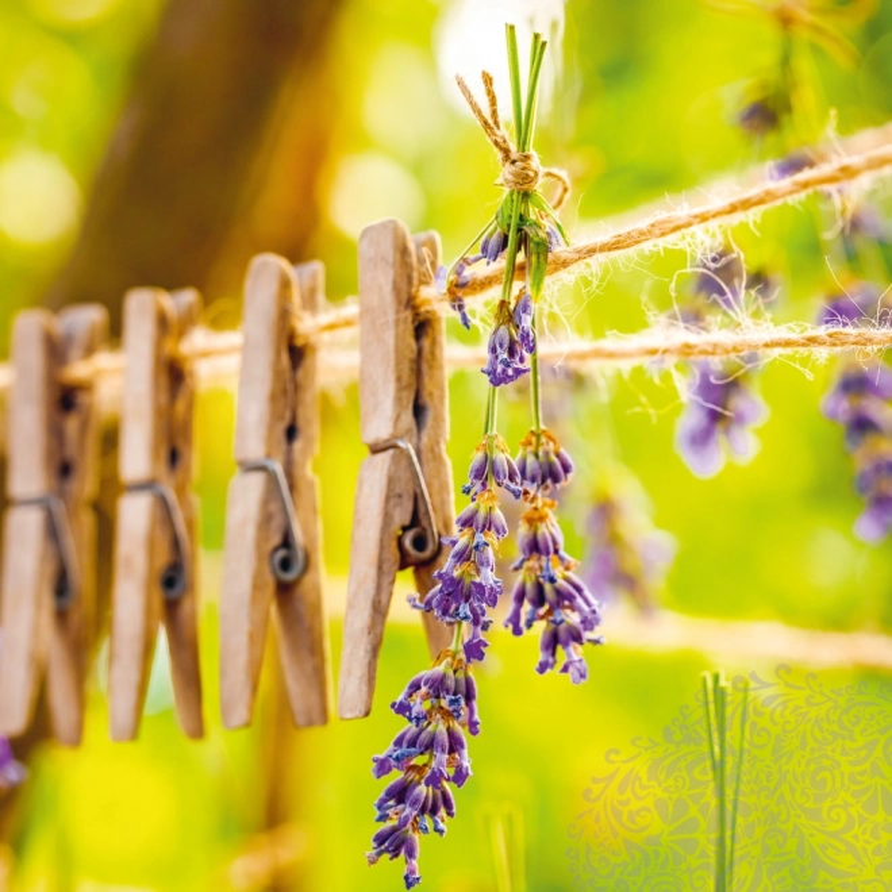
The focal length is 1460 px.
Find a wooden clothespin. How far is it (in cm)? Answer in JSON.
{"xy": [395, 452], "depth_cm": 23.0}
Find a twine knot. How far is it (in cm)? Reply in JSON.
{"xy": [508, 156], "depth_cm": 20.5}
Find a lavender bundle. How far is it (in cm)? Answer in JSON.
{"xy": [481, 519], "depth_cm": 19.5}
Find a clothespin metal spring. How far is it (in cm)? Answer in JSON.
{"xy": [426, 530], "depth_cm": 23.0}
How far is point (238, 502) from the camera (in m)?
0.258
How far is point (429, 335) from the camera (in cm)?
23.8
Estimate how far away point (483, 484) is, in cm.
19.5
